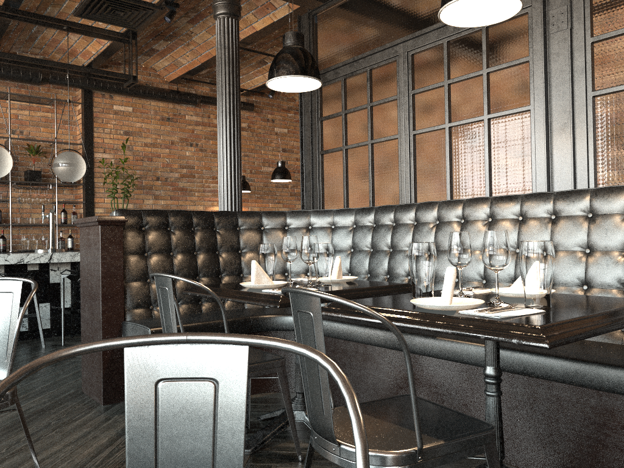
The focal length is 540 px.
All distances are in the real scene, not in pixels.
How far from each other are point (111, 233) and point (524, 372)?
245 cm

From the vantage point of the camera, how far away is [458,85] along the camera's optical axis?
3.72 metres

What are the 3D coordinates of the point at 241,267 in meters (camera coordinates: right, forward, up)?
(-0.52, 3.94, -0.24)

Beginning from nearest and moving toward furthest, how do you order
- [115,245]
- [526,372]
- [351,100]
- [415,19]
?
[526,372] → [115,245] → [415,19] → [351,100]

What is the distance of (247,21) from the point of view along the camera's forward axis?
636 centimetres

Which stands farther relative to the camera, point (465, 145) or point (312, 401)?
point (465, 145)

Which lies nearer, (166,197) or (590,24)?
(590,24)

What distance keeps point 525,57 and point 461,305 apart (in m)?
2.30

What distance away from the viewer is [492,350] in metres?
1.86

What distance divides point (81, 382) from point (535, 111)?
11.6 ft

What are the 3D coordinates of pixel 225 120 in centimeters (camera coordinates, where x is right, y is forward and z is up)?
(-73, 451, 94)

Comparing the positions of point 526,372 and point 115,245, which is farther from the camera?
point 115,245

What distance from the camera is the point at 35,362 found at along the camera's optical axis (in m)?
0.70

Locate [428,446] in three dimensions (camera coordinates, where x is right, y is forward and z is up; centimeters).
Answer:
(29, 135, -53)

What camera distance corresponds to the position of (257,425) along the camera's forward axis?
2.87 metres

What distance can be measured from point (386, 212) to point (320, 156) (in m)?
1.41

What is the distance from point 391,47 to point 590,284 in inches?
96.2

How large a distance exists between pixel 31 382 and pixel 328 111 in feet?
10.4

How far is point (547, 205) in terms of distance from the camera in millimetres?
2756

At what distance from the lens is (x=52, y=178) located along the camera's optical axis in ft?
25.4

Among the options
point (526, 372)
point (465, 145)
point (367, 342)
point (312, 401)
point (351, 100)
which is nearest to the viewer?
point (312, 401)

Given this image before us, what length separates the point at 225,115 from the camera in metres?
4.52

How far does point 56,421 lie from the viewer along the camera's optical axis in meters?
3.00
